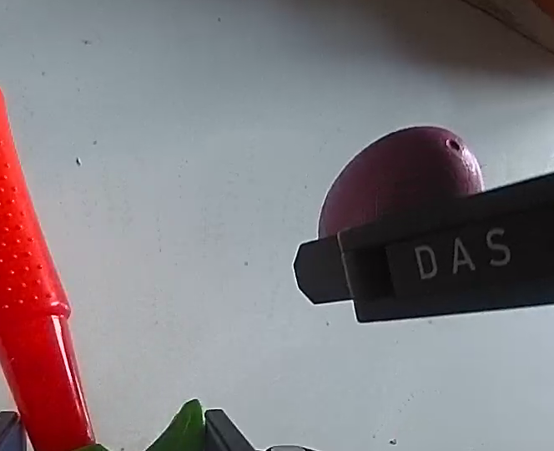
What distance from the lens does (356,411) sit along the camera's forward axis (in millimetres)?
262

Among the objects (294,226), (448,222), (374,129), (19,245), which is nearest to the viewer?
(448,222)

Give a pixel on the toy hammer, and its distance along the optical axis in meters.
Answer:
(37, 323), 0.142 meters

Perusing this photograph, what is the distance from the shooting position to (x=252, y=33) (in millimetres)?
394

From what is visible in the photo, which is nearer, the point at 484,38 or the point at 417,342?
the point at 417,342

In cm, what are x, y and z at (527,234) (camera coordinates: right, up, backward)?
(3.9, -0.1, -8.9)

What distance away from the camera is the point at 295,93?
36.8 cm

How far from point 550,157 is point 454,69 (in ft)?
0.297

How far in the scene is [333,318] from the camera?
28.6 centimetres

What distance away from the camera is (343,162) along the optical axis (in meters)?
0.344

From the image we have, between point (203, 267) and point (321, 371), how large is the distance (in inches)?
2.81

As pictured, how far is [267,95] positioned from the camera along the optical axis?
1.184 ft

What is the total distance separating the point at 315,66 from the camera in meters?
0.389

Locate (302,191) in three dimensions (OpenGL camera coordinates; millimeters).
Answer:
(14, 17, -325)

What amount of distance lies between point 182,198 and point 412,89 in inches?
7.24

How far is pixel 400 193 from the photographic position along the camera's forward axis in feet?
0.557

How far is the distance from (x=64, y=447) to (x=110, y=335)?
0.408 ft

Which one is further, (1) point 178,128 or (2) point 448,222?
(1) point 178,128
